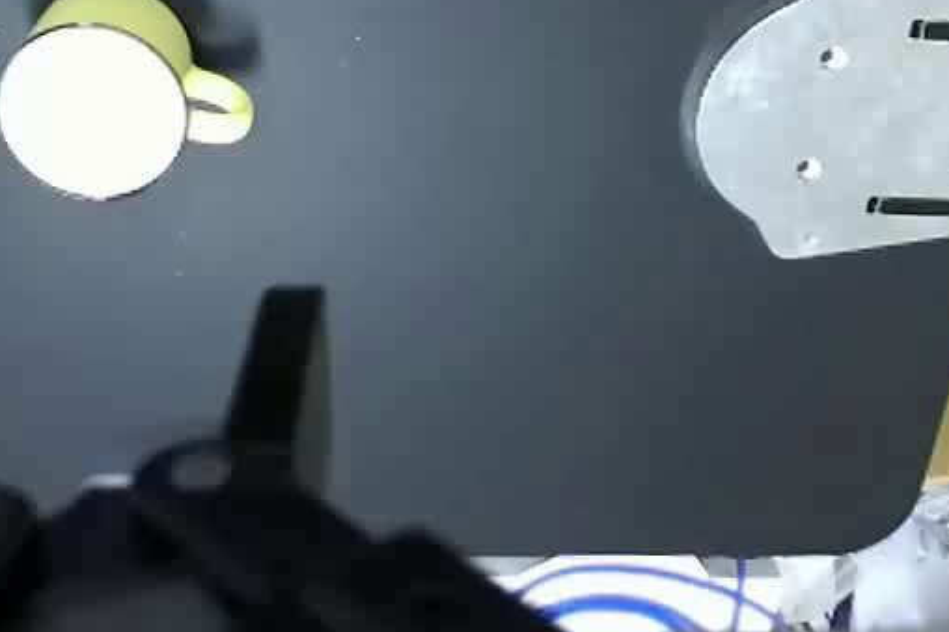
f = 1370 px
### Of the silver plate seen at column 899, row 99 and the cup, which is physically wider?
the silver plate

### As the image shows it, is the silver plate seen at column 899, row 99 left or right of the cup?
right

